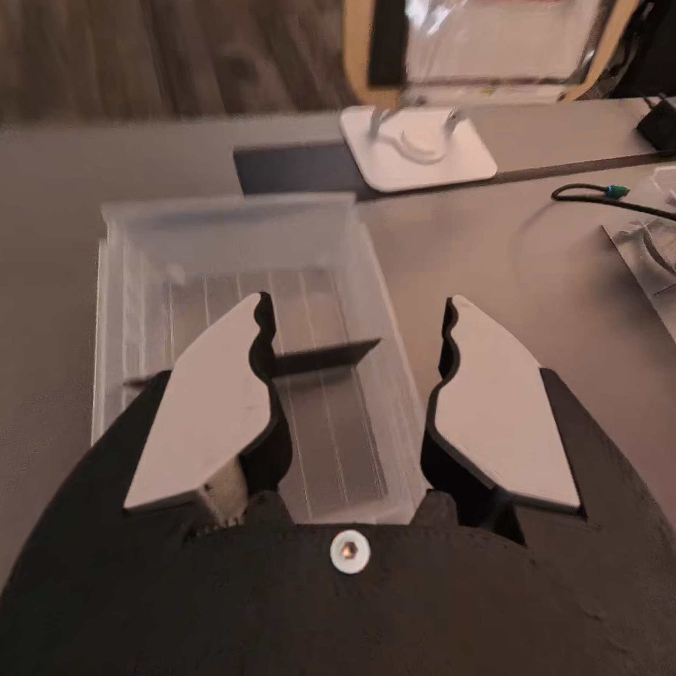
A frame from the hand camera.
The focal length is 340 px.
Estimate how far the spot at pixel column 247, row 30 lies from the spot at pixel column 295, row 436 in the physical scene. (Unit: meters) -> 2.230
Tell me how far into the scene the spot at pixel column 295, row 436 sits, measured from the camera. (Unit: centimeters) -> 33.2
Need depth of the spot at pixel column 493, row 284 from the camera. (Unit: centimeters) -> 42.5
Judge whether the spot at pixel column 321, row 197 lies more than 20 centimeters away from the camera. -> yes
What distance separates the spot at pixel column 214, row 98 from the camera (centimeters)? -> 148.4
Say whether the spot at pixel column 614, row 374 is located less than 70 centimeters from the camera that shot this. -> yes
